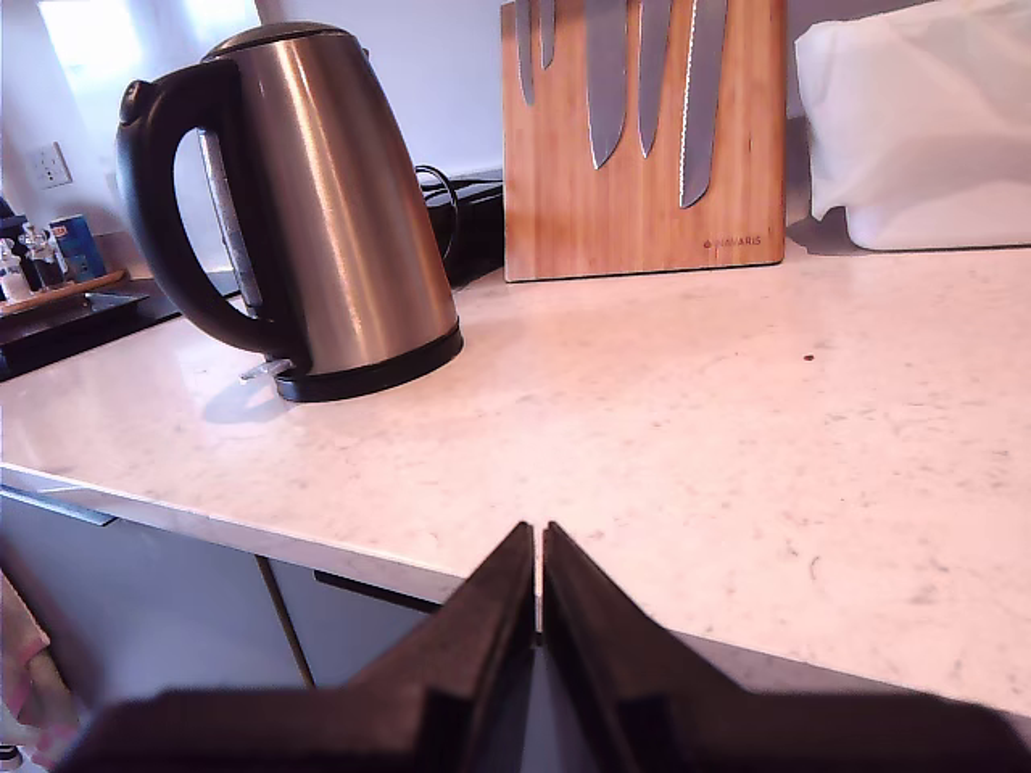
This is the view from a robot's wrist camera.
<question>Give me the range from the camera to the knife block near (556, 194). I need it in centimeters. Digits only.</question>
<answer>73.7</answer>
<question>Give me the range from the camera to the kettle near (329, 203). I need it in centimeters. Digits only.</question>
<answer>48.5</answer>
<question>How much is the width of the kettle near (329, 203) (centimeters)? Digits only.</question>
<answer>19.1</answer>
